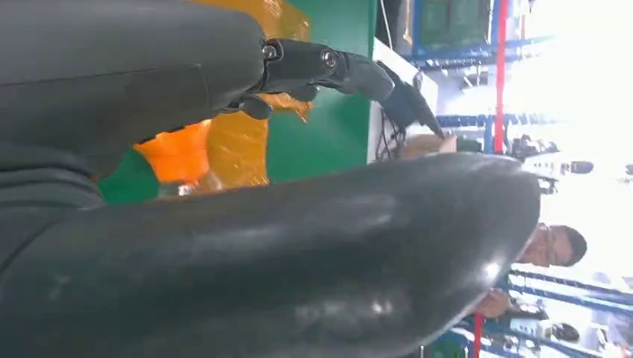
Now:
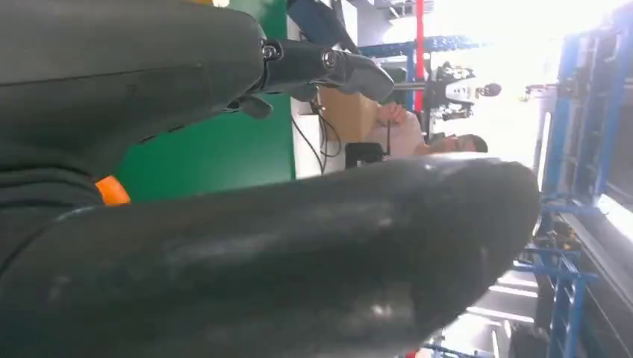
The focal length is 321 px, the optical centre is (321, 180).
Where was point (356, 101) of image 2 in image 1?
hidden
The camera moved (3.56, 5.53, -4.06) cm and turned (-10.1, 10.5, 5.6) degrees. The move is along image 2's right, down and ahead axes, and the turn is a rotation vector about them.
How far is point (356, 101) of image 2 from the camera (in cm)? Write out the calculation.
Same point in image 1: hidden, so can't triangulate
Depth ≈ 91.8 cm
